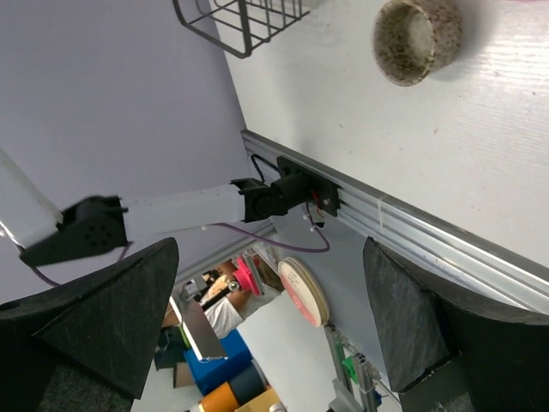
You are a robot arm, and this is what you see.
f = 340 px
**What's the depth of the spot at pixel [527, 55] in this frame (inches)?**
That's 9.7 in.

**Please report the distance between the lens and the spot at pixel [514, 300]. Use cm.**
Its depth is about 35.5 cm.

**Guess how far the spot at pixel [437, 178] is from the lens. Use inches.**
Its depth is about 14.8 in.

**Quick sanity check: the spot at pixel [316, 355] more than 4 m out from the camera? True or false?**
false

